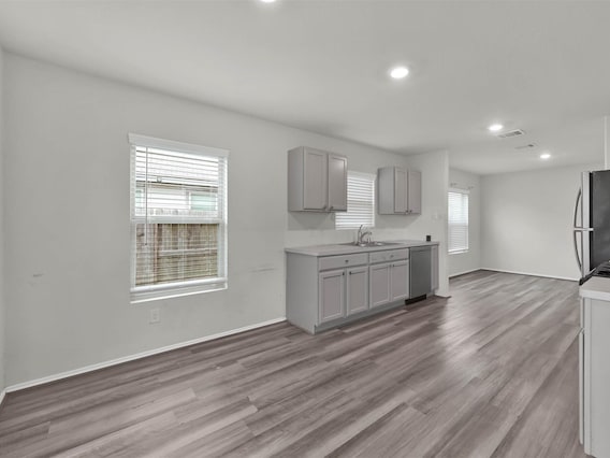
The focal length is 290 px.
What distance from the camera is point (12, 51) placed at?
2243mm

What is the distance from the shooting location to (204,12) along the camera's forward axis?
5.98ft

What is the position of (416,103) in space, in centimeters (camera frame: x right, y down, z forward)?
(122, -137, 315)

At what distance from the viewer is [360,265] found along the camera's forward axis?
150 inches

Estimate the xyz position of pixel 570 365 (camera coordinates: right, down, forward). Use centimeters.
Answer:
(242, 124, 261)

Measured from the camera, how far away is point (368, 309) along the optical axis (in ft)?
12.8

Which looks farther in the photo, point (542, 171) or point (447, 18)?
point (542, 171)

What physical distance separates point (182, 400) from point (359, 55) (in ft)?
9.64

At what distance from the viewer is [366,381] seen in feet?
7.80

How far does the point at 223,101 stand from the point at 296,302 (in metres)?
2.48

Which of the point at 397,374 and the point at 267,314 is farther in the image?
the point at 267,314

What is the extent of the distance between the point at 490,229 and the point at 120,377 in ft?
27.7

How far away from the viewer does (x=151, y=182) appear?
289 centimetres

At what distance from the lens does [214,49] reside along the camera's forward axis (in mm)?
2206

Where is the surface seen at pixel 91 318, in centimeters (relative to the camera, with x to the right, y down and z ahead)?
(-187, 79, 257)

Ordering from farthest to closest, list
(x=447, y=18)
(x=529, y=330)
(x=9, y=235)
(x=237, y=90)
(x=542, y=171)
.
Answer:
(x=542, y=171) > (x=529, y=330) > (x=237, y=90) > (x=9, y=235) > (x=447, y=18)

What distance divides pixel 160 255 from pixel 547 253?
8.06m

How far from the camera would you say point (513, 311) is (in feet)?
13.9

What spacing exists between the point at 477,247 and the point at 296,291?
629cm

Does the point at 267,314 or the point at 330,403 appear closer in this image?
the point at 330,403

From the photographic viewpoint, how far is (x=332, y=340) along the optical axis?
10.6ft

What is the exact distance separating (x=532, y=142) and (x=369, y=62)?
3791 millimetres

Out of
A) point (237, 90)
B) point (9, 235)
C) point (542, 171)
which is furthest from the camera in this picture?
point (542, 171)
